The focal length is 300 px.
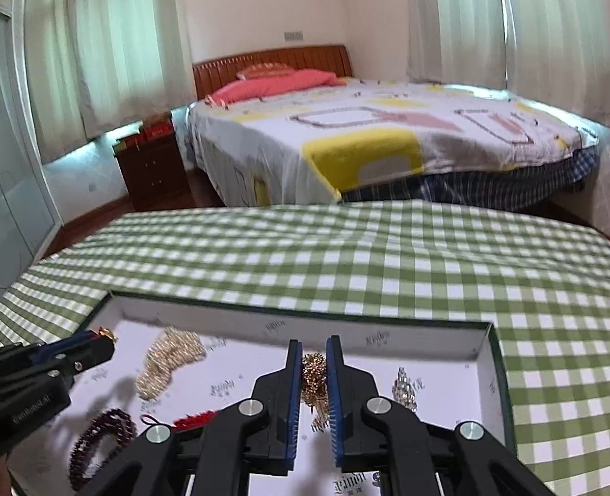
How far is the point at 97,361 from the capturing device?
157mm

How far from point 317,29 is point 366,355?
9.443 feet

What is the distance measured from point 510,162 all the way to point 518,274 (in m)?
0.551

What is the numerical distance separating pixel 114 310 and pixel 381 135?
0.459 m

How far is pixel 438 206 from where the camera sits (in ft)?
1.297

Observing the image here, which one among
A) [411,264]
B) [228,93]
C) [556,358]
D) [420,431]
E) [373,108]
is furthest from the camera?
[228,93]

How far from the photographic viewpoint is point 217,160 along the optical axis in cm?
110.7

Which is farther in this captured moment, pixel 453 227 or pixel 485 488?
pixel 453 227

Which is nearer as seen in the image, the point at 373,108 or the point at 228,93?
the point at 373,108

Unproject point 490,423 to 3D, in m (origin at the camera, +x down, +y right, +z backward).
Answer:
(0.099, 0.108, -0.127)

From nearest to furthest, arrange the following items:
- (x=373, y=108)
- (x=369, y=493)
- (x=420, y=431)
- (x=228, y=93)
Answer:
(x=420, y=431) < (x=369, y=493) < (x=373, y=108) < (x=228, y=93)

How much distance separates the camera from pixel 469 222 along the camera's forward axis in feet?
1.198

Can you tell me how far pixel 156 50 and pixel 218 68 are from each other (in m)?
0.532

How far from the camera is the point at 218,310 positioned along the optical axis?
0.218m

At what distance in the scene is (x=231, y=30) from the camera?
194.0 centimetres

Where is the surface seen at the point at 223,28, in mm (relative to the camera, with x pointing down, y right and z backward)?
(-1804, -667, -1901)

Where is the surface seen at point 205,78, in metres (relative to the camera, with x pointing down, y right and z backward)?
(-1.338, -0.771, -1.993)

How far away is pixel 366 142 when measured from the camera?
462 mm

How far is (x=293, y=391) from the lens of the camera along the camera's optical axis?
8.6cm

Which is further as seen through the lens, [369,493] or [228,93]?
[228,93]

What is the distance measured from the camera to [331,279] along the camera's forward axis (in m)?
0.269

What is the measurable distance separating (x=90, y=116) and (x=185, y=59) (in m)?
0.819

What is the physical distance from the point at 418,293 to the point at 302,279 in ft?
0.348
